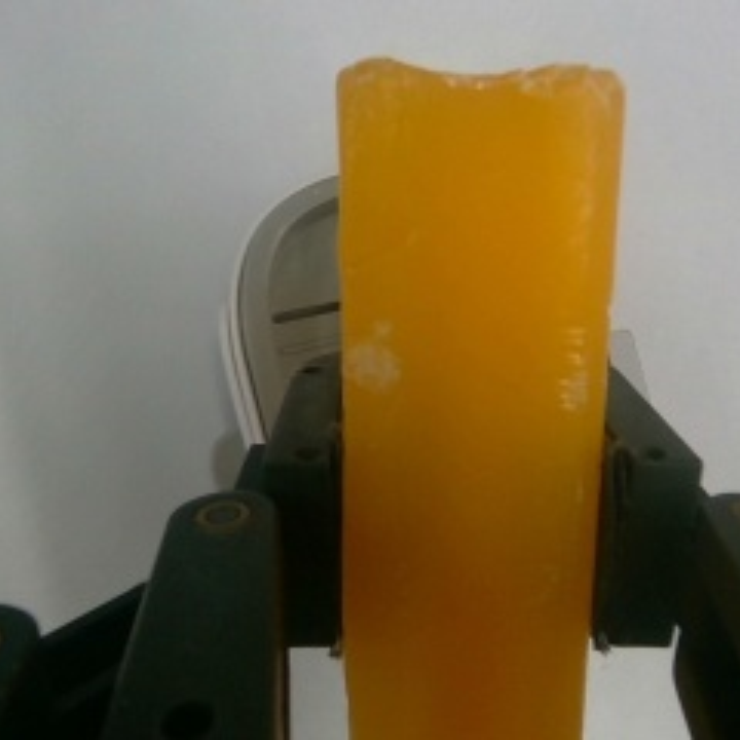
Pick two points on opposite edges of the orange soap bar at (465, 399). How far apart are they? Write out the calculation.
Physical size ≈ 2.9 cm
Opposite edges: (343, 399), (602, 399)
Size in the image = 602 - 343 = 259 px
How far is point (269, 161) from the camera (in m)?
0.205
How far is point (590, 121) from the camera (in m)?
0.067
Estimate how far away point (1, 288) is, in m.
0.196
